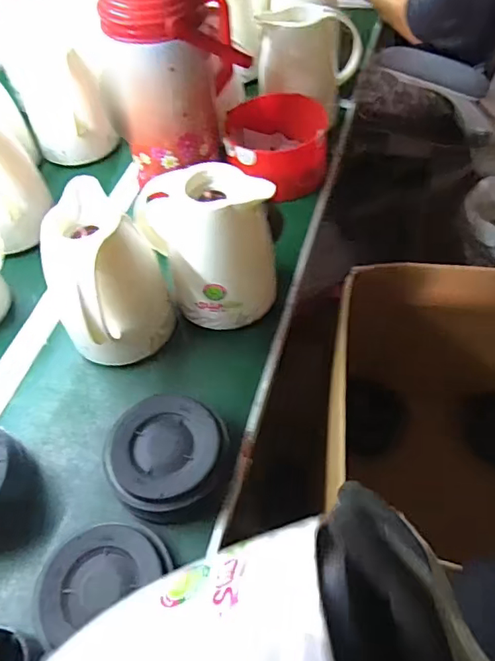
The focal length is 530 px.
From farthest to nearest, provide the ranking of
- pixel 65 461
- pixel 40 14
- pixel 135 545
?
pixel 40 14 → pixel 65 461 → pixel 135 545

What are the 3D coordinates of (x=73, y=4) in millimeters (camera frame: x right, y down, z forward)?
(-358, -667, 1084)

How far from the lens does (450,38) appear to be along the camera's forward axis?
1214 millimetres

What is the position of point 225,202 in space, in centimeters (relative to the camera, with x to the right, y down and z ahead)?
(-2.6, -14.9, 61.6)

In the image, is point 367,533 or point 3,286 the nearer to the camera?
point 367,533

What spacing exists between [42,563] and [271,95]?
0.813m

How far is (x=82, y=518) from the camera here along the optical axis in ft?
1.890

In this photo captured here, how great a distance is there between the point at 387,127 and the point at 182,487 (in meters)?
1.168

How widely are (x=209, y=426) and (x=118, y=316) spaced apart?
169 mm

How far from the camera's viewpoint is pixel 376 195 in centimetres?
145.6

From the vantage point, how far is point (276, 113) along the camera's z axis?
3.087 ft

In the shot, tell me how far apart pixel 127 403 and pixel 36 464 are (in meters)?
0.135

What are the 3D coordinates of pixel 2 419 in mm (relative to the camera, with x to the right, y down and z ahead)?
(-300, 109, 648)

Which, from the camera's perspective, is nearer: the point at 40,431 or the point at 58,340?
the point at 40,431

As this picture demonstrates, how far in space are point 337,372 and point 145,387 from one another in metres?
0.260

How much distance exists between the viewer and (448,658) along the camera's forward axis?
22.4 cm

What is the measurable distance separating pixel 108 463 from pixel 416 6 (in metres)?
1.215

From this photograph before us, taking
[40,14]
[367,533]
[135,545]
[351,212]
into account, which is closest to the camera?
[367,533]

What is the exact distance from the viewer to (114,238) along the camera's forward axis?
591 mm

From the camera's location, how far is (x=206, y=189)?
2.097ft

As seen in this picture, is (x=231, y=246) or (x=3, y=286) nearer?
(x=231, y=246)

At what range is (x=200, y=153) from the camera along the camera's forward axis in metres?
0.844

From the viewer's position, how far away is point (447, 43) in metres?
1.223
